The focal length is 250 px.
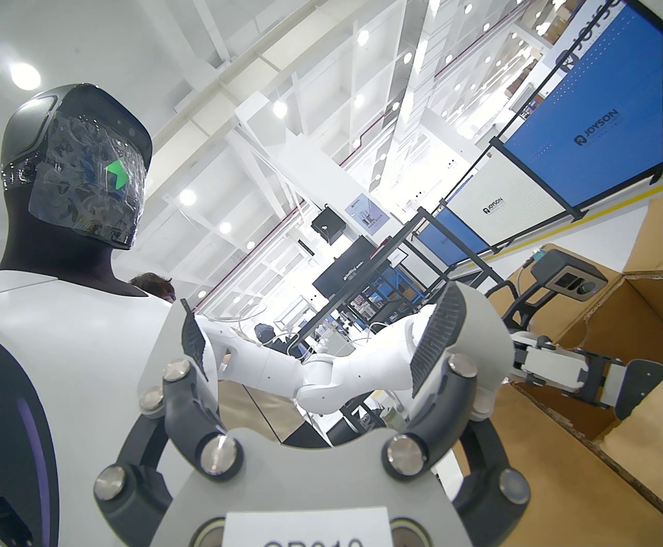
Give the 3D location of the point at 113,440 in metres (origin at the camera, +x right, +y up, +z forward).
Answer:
(-0.174, -0.144, 0.202)

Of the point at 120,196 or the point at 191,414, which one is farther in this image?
the point at 120,196

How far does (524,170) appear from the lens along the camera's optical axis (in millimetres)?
2275

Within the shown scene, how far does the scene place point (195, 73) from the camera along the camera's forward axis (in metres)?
3.331

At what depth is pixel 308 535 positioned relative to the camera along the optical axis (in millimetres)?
45

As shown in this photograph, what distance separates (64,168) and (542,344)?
0.532 meters

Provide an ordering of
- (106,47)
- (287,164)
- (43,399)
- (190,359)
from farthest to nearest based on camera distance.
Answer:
(287,164) > (106,47) > (43,399) > (190,359)

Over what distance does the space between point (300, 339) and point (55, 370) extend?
79.1cm

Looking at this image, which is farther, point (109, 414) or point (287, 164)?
point (287, 164)

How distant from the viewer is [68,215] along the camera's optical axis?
278mm

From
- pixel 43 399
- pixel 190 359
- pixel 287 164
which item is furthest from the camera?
pixel 287 164

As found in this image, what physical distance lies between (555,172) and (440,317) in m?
3.033

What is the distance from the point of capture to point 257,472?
54 millimetres

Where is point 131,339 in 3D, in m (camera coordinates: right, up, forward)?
(-0.205, -0.077, 0.270)

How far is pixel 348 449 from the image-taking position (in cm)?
5.8

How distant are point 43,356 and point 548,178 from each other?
3.229 m

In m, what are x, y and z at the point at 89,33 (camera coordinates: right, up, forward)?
(-2.511, 2.568, 2.418)

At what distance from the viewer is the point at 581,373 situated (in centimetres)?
17.6

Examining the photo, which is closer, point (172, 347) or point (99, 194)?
point (172, 347)

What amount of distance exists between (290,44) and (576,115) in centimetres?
349.2

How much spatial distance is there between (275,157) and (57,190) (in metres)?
4.566

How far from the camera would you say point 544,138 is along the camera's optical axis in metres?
1.995

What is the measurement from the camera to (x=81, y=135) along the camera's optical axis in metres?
0.288
